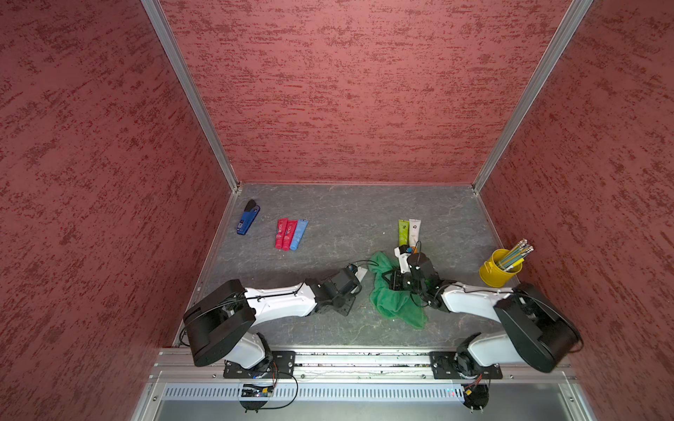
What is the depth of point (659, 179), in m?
0.546
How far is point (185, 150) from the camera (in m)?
0.898
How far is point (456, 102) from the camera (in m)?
0.940
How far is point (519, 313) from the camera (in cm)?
45.9
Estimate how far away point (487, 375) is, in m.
0.736
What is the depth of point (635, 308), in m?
0.591
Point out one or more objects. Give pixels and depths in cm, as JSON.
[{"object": "blue toothpaste tube", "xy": [301, 227], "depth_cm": 105.9}, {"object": "pencils in cup", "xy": [515, 256], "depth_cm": 84.0}, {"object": "blue stapler", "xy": [252, 209], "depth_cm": 112.1}]
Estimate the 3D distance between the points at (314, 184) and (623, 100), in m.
1.053
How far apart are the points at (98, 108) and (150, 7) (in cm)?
35.8
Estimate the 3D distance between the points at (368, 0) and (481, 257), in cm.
94.8
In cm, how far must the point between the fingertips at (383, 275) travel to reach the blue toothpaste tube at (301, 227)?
38.9
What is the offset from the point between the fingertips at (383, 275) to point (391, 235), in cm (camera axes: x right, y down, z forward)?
5.2, -12.9, 14.1
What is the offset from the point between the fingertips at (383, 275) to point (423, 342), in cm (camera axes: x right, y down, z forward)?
10.9, 18.2, -11.1
